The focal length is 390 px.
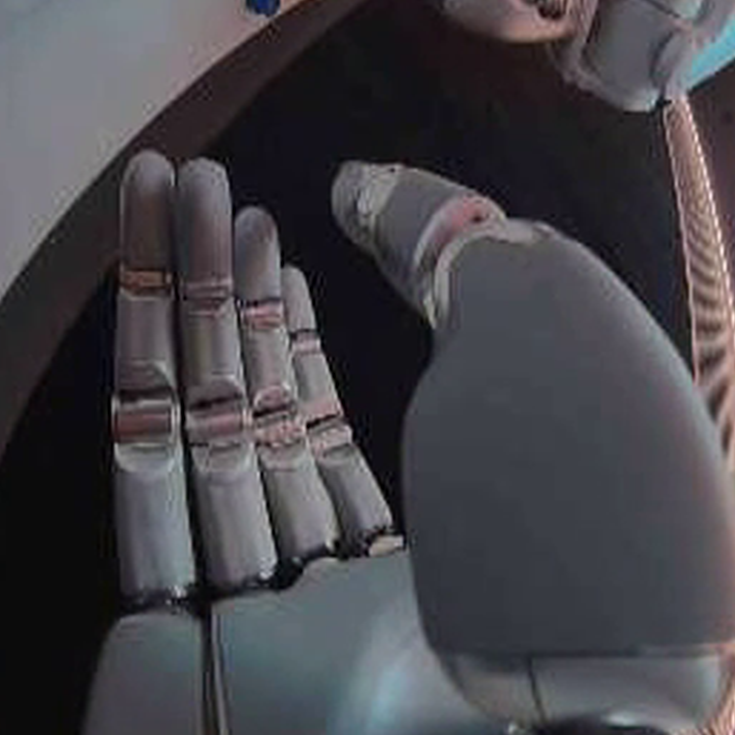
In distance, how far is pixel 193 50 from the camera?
0.214 meters

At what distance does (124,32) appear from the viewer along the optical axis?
0.481 ft

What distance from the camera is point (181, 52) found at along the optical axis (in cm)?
20.5

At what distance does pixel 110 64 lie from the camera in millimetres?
151

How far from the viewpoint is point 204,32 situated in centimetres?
21.1

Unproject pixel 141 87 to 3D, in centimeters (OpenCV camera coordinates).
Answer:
(-14.2, -13.2, 18.9)

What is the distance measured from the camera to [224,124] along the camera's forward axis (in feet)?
1.118

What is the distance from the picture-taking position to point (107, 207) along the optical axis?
0.230 m

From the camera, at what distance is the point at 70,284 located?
0.235 meters

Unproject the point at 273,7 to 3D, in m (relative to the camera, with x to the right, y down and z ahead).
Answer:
(-0.076, -0.211, 0.231)

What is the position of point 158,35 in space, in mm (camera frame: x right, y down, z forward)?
(-126, -150, 173)

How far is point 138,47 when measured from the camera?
164mm
